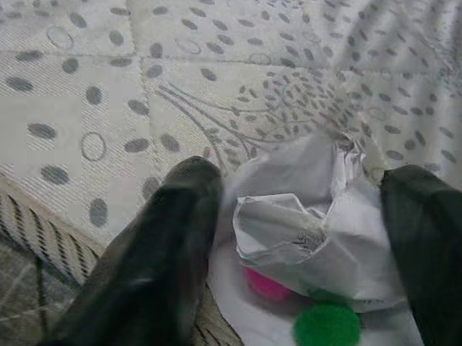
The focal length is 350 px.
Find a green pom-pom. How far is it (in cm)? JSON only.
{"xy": [327, 330], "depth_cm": 9.1}
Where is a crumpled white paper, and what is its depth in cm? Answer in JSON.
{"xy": [314, 224], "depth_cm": 8.6}
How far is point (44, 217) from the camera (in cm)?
9.4
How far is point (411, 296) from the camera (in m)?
0.081
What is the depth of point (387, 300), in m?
0.091
